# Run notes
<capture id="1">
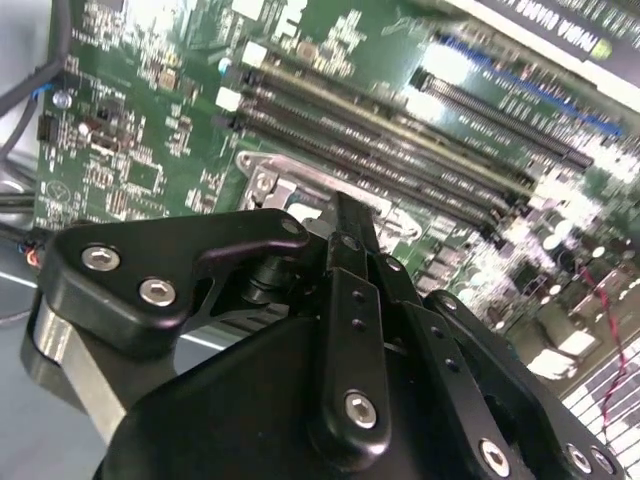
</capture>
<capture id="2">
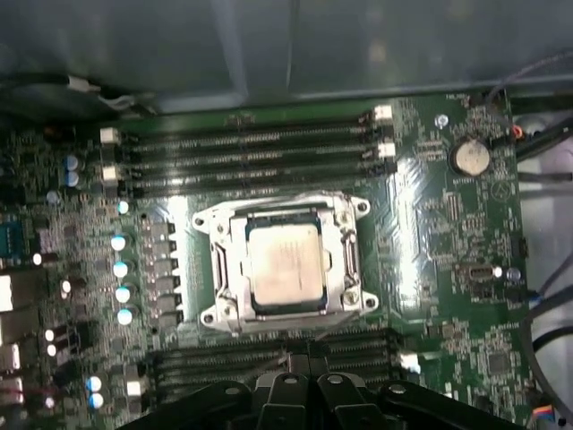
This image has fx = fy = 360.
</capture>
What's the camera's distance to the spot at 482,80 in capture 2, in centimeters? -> approx. 20.0 centimetres
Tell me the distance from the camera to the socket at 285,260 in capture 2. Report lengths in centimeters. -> approx. 20.0 centimetres
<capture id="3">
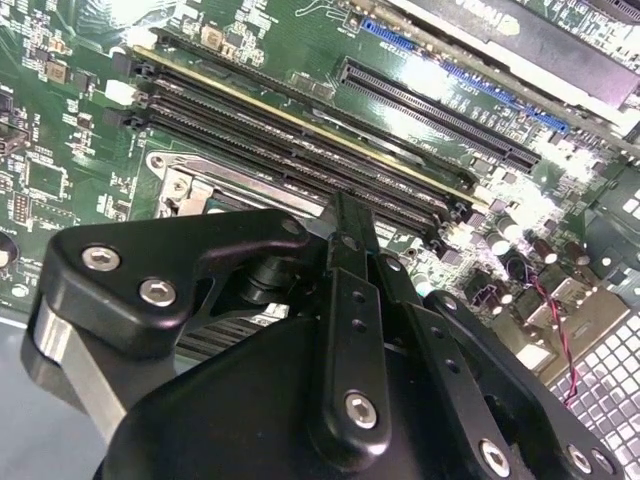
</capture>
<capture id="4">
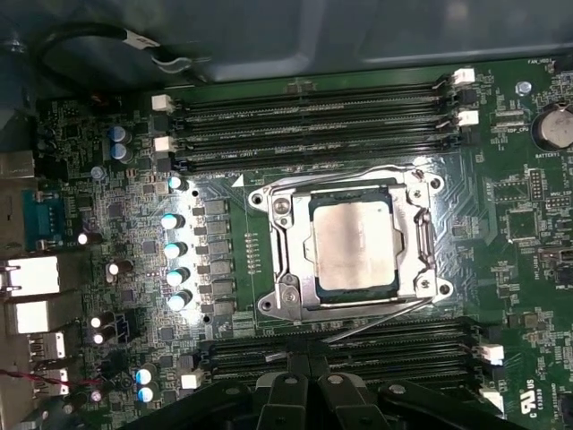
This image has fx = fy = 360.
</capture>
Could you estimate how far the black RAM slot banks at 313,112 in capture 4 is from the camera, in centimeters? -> approx. 18.5 centimetres
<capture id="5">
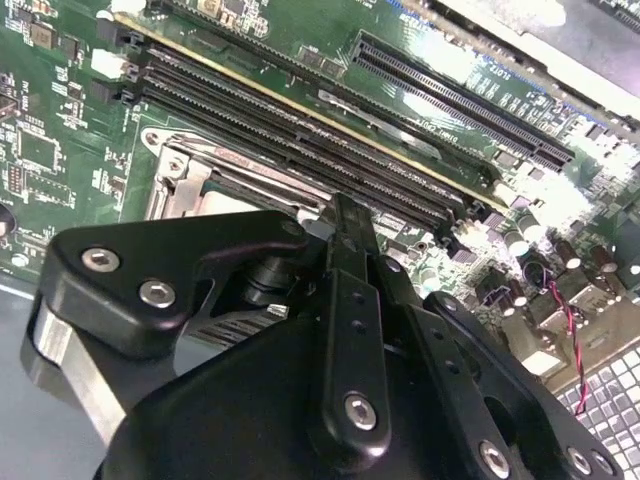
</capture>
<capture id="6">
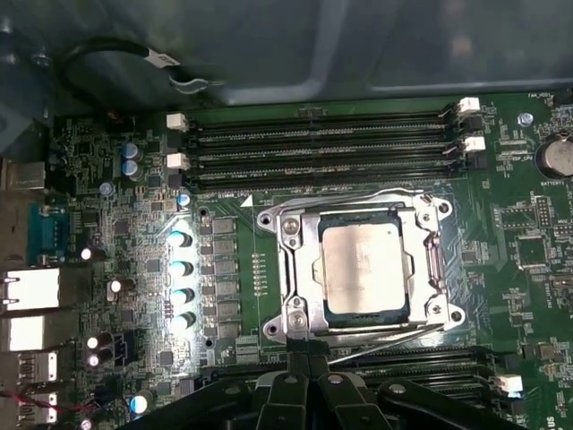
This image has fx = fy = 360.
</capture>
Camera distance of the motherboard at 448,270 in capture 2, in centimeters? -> approx. 21.1 centimetres
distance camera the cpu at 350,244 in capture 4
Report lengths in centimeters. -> approx. 18.1 centimetres
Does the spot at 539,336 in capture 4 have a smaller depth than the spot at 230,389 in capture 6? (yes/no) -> no
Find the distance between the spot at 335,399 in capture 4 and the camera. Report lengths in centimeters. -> approx. 9.7 centimetres
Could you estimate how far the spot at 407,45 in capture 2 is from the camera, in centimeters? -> approx. 15.1 centimetres
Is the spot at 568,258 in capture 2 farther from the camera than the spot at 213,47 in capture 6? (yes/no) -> yes
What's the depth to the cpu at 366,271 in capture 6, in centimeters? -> approx. 17.7 centimetres
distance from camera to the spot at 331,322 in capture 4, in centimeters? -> approx. 18.8 centimetres
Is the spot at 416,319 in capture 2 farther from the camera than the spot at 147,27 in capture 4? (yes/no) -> yes
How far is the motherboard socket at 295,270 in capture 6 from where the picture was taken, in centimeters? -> approx. 17.9 centimetres
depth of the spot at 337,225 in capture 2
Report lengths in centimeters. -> approx. 20.4 centimetres
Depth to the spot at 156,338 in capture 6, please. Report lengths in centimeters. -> approx. 17.9 centimetres
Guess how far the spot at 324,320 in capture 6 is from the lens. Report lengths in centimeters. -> approx. 17.5 centimetres
